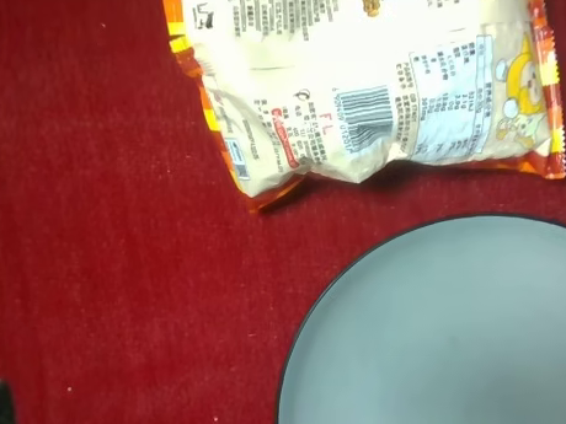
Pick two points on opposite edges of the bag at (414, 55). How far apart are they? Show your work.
Physical span ≈ 17.9 cm
Opposite edges: (196, 79), (553, 41)
Span in pixels = √((553 − 196)² + (79 − 41)²) = 359 px
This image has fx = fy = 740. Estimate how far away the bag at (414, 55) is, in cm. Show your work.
Depth = focal length × physical span / span in pixels = 740 × 17.9 / 359 = 36.9 cm
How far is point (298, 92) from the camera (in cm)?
34.7
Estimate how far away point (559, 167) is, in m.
0.383
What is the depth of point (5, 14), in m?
0.415
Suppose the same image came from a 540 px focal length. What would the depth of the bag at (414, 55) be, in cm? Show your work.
Depth = focal length × physical span / span in pixels = 540 × 17.9 / 359 = 26.9 cm
